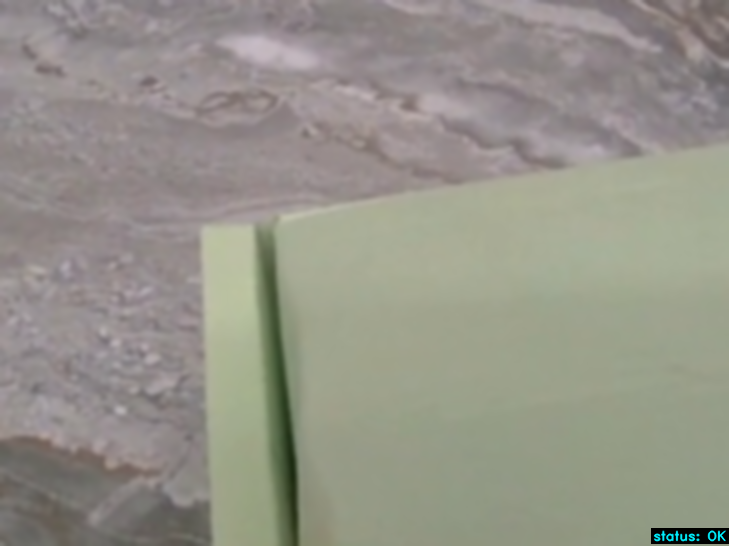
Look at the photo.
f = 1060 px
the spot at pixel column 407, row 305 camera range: 13 centimeters.
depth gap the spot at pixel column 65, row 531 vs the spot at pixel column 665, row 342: 6 centimeters.
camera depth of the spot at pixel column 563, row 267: 13 centimeters.
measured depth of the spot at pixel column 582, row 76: 26 centimeters.
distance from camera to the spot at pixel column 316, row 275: 14 centimeters.
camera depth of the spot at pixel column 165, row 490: 19 centimeters.
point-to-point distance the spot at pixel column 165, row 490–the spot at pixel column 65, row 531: 2 centimeters.
